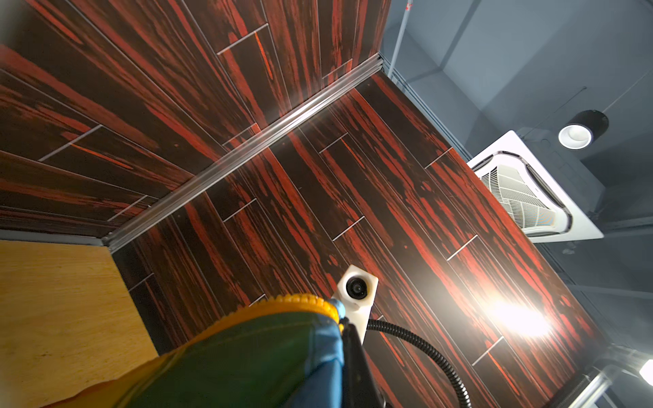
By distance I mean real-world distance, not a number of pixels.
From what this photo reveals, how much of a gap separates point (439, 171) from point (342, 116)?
1.091 feet

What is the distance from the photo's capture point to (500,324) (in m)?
0.600

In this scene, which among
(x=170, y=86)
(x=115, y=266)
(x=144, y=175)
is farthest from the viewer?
(x=115, y=266)

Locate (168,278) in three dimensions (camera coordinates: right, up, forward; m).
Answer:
(-0.457, -0.180, 0.623)

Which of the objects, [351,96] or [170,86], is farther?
[351,96]

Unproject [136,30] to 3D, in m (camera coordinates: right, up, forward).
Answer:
(-0.280, 0.232, 0.320)

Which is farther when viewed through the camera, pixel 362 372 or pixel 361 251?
pixel 361 251

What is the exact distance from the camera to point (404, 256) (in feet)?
2.058

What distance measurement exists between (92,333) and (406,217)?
2.401 feet

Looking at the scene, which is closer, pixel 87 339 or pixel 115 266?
pixel 87 339

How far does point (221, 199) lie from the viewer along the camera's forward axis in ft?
2.188

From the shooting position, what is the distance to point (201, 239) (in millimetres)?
642

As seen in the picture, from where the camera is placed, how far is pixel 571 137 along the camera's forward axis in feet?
4.622

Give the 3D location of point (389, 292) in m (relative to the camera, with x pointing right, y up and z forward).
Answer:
(0.142, -0.210, 0.610)

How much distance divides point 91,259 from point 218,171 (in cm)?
33.5

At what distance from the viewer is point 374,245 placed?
633 mm

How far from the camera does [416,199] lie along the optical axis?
65.7cm

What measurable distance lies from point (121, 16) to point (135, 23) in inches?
0.62

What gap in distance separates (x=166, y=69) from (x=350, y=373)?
1.648ft

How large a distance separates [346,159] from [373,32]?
334mm

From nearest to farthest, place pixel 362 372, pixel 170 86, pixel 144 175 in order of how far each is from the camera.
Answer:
pixel 362 372 < pixel 170 86 < pixel 144 175

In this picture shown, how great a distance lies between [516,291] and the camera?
0.614m

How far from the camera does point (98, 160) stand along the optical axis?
43.7 cm
